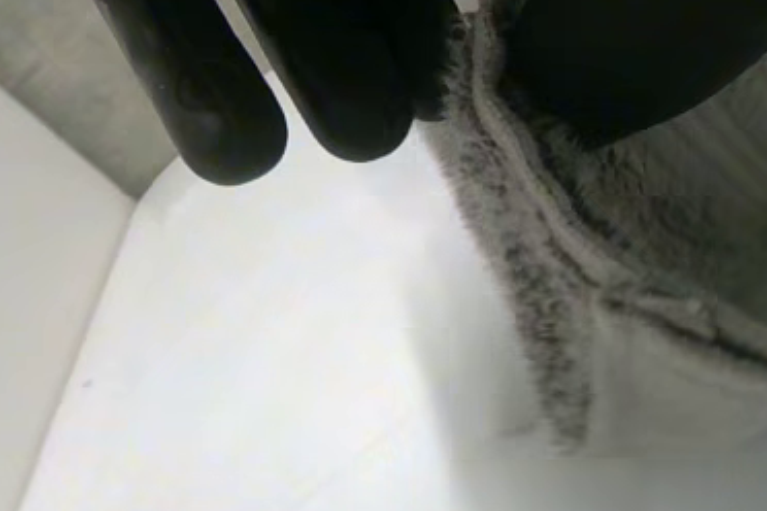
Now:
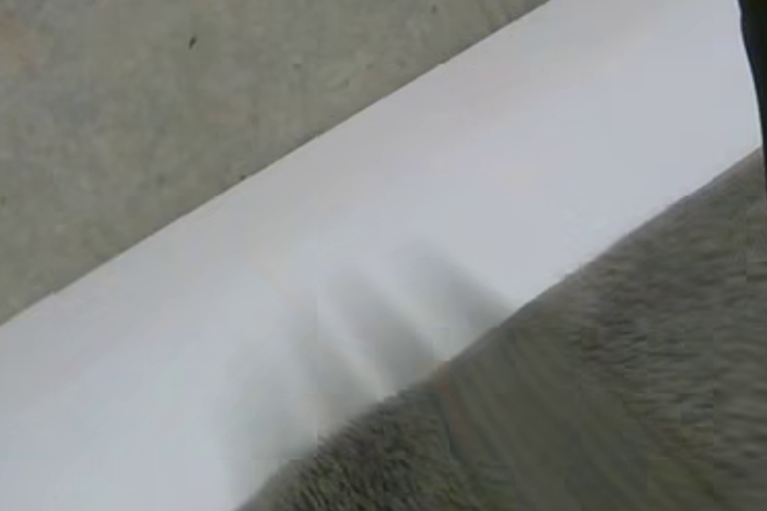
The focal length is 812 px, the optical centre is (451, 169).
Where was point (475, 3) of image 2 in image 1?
out of view
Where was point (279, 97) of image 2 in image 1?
out of view
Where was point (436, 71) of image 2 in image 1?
out of view
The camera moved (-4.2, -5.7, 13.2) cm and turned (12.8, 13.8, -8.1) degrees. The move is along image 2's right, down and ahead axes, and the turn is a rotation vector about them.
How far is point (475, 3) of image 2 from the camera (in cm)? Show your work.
Match in image 1: out of view, so can't triangulate
Estimated depth ≈ 61.1 cm
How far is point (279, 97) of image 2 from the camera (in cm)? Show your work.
Match in image 1: out of view, so can't triangulate
Estimated depth ≈ 57.0 cm
